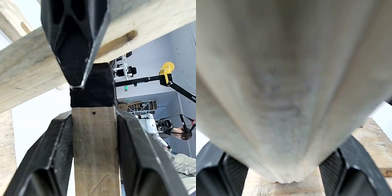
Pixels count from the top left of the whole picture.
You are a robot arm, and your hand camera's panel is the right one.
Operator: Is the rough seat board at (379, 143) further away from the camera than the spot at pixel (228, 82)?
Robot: Yes.
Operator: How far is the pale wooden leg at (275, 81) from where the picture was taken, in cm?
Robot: 3.8
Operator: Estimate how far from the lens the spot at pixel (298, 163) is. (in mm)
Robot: 65
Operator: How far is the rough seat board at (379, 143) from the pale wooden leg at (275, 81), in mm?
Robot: 211
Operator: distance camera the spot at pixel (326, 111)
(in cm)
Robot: 4.7
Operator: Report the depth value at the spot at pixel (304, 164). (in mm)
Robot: 66
